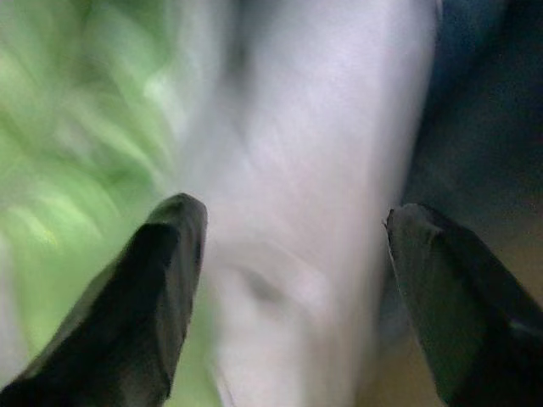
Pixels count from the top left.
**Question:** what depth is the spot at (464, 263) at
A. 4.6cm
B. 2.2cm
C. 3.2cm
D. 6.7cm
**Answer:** D.

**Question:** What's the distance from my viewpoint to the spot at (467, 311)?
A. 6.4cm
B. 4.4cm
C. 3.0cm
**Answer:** A.

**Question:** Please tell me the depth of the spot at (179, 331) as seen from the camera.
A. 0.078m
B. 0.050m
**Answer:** A.

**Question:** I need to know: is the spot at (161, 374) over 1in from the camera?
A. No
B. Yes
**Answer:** B.

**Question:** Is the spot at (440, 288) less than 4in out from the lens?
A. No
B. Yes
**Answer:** B.

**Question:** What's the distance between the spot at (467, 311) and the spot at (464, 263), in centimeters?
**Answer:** 0.9cm

